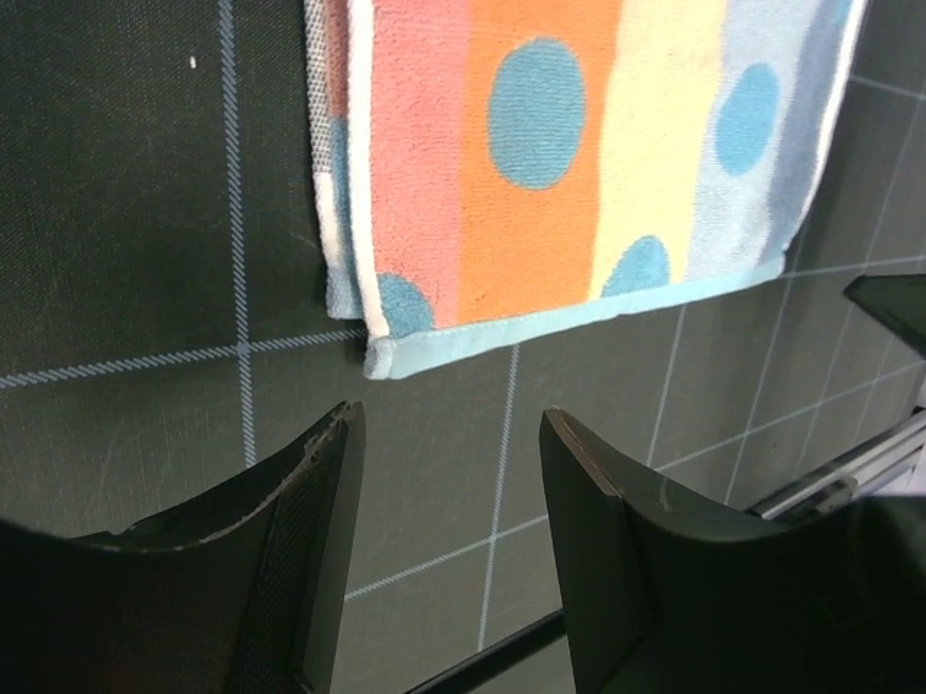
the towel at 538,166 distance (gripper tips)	3.8 inches
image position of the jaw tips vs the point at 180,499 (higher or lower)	higher
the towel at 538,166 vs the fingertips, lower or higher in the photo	higher
